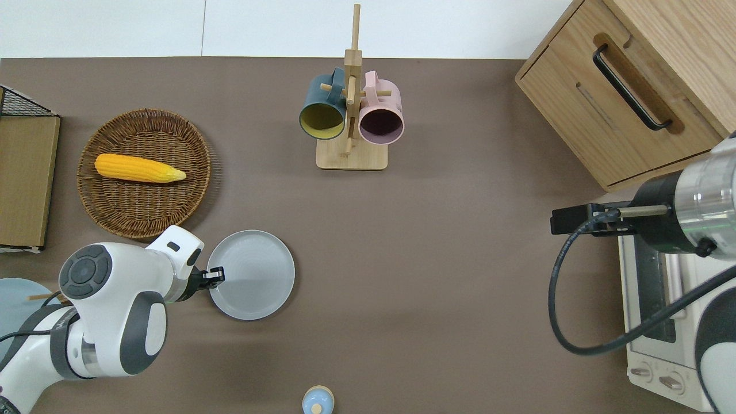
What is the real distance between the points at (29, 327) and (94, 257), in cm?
13.5
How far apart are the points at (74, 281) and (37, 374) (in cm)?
13.6
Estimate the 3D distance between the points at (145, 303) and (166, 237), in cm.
14.6
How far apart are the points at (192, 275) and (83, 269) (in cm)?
20.7
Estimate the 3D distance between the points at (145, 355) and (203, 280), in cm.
21.3
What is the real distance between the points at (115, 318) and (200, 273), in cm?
21.7
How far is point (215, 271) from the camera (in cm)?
76.1
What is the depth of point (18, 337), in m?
0.510
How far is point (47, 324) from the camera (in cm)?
52.0
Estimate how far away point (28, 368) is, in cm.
49.7
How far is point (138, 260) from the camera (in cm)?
54.1
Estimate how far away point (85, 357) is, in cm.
50.1
